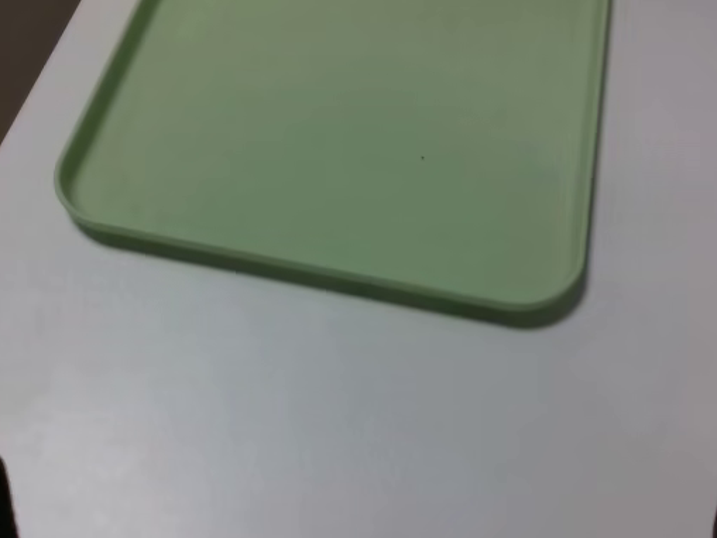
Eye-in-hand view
**Question:** What distance separates the spot at pixel (436, 528) from the spot at pixel (137, 507), in centimeters?
**Answer:** 12.3 cm.

**Question:** Tell me how far into the scene the spot at pixel (521, 353) sits, measured from the camera. Report lengths in centimeters.
**Answer:** 39.5 cm.

**Question:** What distance is the spot at pixel (559, 456) from the camera at, in centimeters?
**Answer:** 36.9 cm.

**Question:** Calculate the distance from the spot at pixel (521, 353) to the spot at pixel (559, 456). Report lengths in centimeters.
**Answer:** 5.0 cm.

**Question:** How far away from the viewer does the spot at pixel (31, 321) sit, in centimeters?
**Answer:** 39.5 cm.

**Question:** What's the camera's distance to the spot at pixel (137, 507), in centimeters?
**Answer:** 34.9 cm.

**Question:** camera to the spot at pixel (292, 487) distance pls
Report lengths in centimeters.
**Answer:** 35.6 cm.

**Question:** What's the distance to the spot at pixel (517, 527) from the camera position, in centimeters?
**Answer:** 35.1 cm.

